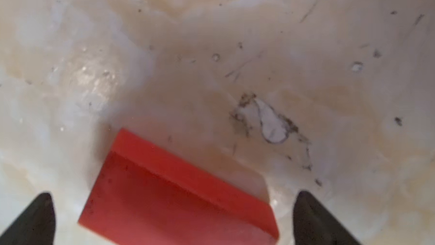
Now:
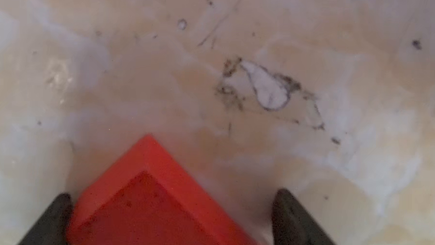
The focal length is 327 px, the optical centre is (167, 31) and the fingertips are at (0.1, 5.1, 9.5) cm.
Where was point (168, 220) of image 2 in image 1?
[171, 200]
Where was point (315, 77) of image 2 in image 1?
[311, 126]
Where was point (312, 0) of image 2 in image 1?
[320, 64]
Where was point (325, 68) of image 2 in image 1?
[321, 120]
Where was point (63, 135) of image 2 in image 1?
[105, 118]
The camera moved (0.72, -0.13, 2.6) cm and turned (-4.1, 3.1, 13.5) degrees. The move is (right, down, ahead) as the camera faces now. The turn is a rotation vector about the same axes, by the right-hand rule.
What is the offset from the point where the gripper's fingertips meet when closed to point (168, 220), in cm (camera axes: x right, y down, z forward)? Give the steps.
Match in image 1: (171, 200)
Lens distortion: small
Without the rotation = (171, 200) rotated by (4.1, -3.1, -13.5) degrees = (189, 168)
Shift in y = 168 − 220 = -52 px
Pixels from centre = 168 − 31 = 137 px
Depth = (focal length × move down − pixels from centre × move ahead) / shift = (327 × (-0.13) − 137 × 2.6) / (-52) = (-42.51 − 356.2) / (-52) = -398.71 / (-52) = 7.7 cm
Right of the camera ≈ 0.0 cm
Down from the camera ≈ 4.1 cm
Offset = (right, down, depth) − fingertips = (0.0, 4.1, 7.7) − (0.1, 5.1, 9.5) = (-0.1, -1.0, -1.8) cm
If I closed now, would that point be between the fingertips? maybe
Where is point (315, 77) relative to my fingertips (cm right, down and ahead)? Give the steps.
Match in image 1: (311, 126)
Lens distortion: small, but non-square pixels can throw off triangulation
Depth by eye ≈ 9.0 cm
Right of the camera = (x − centre x) × depth / focal length = (315 − 167) × 9.0 / 327 = 4.1 cm
Down from the camera = (y − centre y) × depth / focal length = (77 − 31) × 9.0 / 327 = 1.3 cm
Offset = (right, down, depth) − fingertips = (4.1, 1.3, 9.0) − (0.1, 5.1, 9.5) = (4.0, -3.8, -0.5) cm
If I closed now, would that point be between the fingertips? no
